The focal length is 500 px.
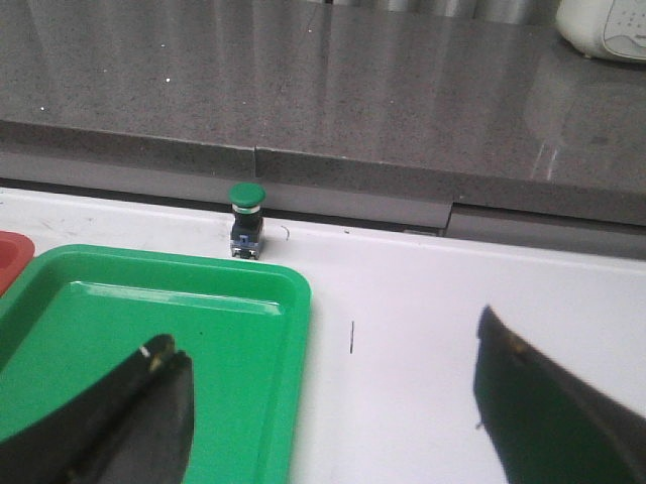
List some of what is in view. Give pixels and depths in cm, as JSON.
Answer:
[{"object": "green button", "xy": [246, 217], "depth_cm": 50.5}]

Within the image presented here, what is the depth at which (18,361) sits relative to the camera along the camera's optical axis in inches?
16.08

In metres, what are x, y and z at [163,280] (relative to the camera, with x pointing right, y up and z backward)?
(-0.151, -0.049, -0.480)

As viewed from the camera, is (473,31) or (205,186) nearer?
(205,186)

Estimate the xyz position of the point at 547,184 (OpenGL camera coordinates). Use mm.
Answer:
(239, 49, -524)

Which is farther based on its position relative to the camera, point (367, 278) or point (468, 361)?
point (367, 278)

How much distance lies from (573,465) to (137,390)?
0.071m

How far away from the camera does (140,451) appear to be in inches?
3.55

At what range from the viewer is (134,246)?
538mm

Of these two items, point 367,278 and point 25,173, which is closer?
point 367,278

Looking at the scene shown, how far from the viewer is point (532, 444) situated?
8.8cm

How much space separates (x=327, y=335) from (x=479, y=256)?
8.48 inches

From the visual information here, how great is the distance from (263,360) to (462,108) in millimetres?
433

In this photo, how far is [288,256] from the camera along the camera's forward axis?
1.782 feet

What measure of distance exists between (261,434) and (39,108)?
1.447 feet

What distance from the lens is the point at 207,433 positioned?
0.374 m

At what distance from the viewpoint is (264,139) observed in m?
0.551

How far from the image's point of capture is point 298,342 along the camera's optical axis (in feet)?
1.363
